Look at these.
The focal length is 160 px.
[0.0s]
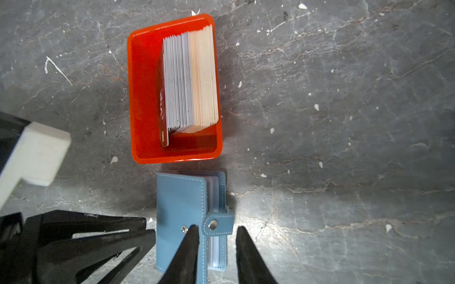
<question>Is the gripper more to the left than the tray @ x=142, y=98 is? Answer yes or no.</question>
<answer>no</answer>
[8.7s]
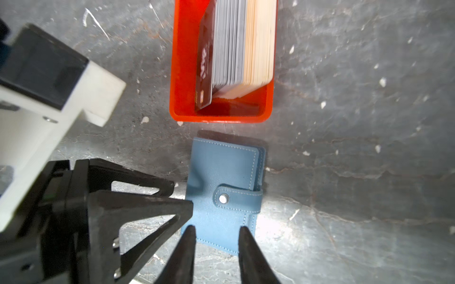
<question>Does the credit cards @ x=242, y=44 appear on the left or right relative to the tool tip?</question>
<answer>right</answer>
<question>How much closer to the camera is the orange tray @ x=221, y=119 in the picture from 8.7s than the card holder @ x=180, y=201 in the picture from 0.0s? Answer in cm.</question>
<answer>2.6 centimetres</answer>
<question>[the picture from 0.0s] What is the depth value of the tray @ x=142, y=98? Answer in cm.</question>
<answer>approx. 18.0 centimetres</answer>
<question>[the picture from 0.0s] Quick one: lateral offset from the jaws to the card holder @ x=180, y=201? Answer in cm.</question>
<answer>3.7 centimetres left</answer>
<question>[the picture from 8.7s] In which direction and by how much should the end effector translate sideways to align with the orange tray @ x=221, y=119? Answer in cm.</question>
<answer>0.6 centimetres right</answer>
